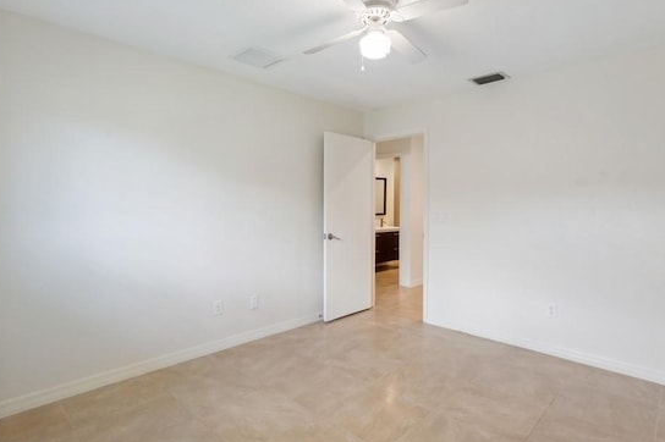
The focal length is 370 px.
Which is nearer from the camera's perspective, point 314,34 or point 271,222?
point 314,34

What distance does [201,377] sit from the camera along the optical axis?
9.08ft

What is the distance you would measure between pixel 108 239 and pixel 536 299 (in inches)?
134

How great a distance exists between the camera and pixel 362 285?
4.33 meters

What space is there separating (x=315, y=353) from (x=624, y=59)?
3.31 m

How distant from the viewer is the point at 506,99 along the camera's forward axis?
3.22 meters

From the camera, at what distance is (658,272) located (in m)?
2.49

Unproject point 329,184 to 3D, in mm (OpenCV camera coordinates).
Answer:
(-23, -388, 3909)

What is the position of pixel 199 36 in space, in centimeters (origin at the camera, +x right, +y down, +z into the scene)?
(-89, -126, 250)

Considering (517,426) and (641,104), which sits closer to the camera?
(517,426)

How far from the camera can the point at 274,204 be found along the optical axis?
3618mm

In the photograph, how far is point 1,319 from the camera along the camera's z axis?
2308 mm

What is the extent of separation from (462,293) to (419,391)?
140 cm

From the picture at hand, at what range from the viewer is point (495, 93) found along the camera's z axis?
3.28m

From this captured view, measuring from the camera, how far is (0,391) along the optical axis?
2.31 meters

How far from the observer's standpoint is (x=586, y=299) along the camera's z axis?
2.83 metres

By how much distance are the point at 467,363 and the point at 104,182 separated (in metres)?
3.00

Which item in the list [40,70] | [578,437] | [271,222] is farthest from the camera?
[271,222]

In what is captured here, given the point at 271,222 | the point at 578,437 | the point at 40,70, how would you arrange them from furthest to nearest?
the point at 271,222 > the point at 40,70 > the point at 578,437

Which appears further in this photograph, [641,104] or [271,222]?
[271,222]

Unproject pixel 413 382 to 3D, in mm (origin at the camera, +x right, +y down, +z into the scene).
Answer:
(581, 1142, 2607)

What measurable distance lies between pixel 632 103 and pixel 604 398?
6.83 feet

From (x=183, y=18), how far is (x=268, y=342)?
8.68 ft
